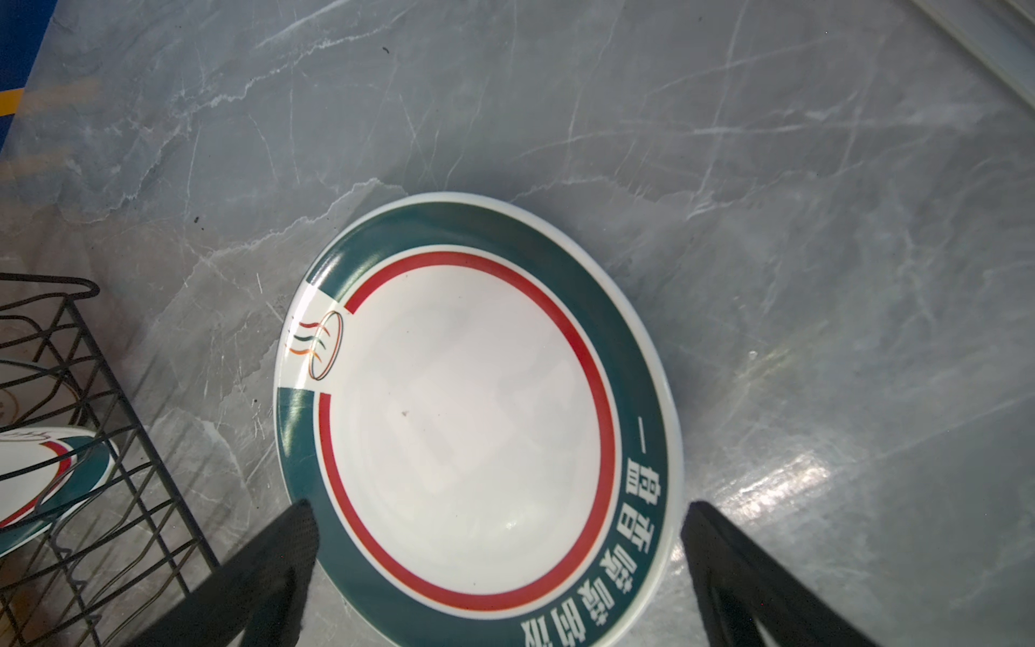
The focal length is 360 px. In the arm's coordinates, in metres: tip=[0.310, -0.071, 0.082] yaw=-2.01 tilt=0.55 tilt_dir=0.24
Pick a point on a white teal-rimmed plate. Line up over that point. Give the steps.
White teal-rimmed plate: pixel (480, 439)
Where the gripper would land: (553, 437)
Gap right in the image ≈ -0.035 m
Gap up in the image ≈ -0.006 m
Image right, in the arm's axes = (cos(yaw), sin(yaw)) = (cos(-2.01), sin(-2.01)) = (-0.425, -0.905)
Image up, in the arm's axes = (-sin(yaw), cos(yaw)) = (0.905, -0.425)
Move = gap right × image right + gap up × image up = -0.035 × (-0.425, -0.905) + (-0.006) × (0.905, -0.425) = (0.009, 0.034) m
Target = tip + move = (0.310, -0.071) + (0.009, 0.034) = (0.319, -0.037) m
Distance to move = √(0.009² + 0.034²) = 0.035 m
Lined up before the move (within 0.02 m)? 0.035 ≥ 0.02, so no
